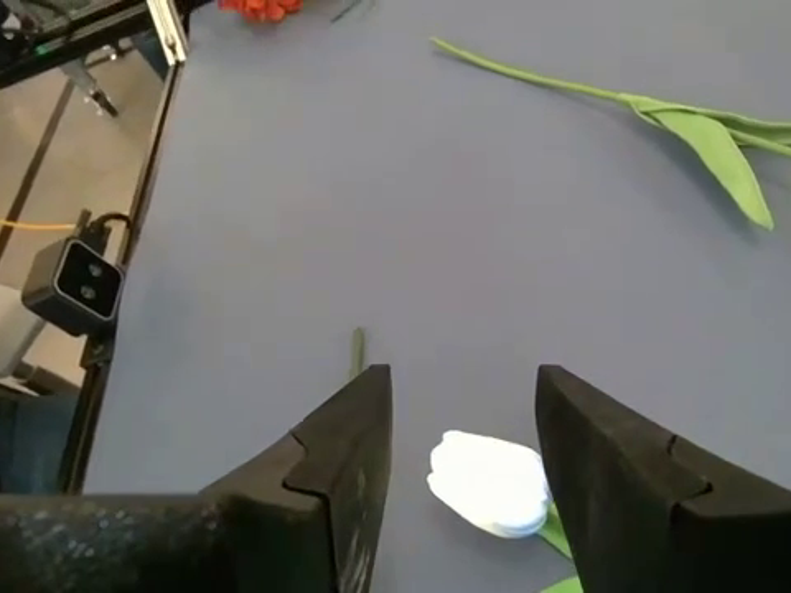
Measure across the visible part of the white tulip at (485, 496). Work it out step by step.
Actual size: about 3.4 cm
Edges: (478, 528), (500, 439)
Size in pixels = sqrt((500 - 478)^2 + (528 - 439)^2) = 92 px
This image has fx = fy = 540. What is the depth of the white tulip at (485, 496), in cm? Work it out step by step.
Distance from the camera = focal length * actual size / size in pixels = 540 * 3.4 / 92 = 20.0 cm
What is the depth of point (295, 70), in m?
0.462
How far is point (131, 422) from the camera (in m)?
0.306
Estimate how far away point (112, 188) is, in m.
2.048
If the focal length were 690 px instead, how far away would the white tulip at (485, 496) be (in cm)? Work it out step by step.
Distance from the camera = focal length * actual size / size in pixels = 690 * 3.4 / 92 = 25.5 cm
